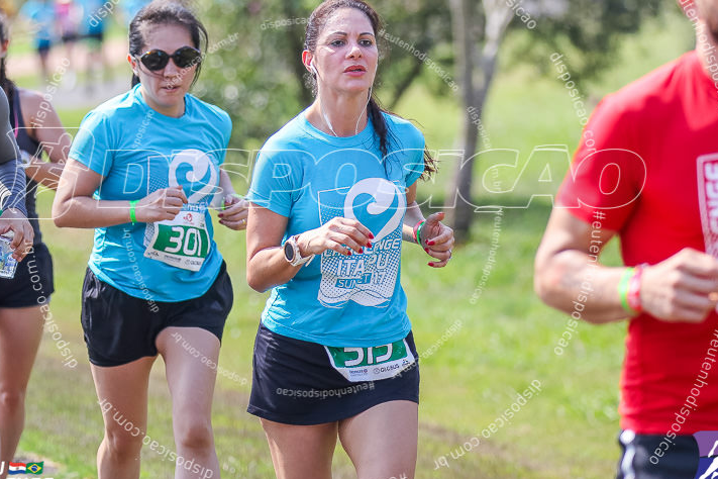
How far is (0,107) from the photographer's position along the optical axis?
27.7 ft

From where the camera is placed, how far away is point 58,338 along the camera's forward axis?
58.7ft

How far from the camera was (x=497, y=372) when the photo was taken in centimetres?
1990

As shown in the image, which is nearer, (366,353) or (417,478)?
(366,353)

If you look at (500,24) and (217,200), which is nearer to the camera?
(217,200)

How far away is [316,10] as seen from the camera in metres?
7.87

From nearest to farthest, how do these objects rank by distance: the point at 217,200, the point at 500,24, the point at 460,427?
the point at 217,200 → the point at 460,427 → the point at 500,24

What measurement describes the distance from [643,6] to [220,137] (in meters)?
25.0

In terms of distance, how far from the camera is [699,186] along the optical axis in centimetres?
563

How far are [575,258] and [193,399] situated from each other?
309 cm

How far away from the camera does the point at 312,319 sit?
24.4 ft

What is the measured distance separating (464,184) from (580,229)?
2017 centimetres

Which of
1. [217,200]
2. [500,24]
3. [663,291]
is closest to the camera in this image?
[663,291]

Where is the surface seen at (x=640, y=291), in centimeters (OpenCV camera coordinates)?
(69, 13, 533)

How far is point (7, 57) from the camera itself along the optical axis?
10703mm

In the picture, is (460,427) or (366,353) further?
(460,427)

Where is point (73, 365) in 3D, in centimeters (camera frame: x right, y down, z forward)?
(-220, 97, 1668)

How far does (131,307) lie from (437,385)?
9962mm

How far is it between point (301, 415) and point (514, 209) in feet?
81.4

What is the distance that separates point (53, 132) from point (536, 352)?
11947 mm

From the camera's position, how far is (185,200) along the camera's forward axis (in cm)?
855

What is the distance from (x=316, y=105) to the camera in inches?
298

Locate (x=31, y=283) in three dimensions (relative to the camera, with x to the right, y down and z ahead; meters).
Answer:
(-1.52, 0.20, 10.04)
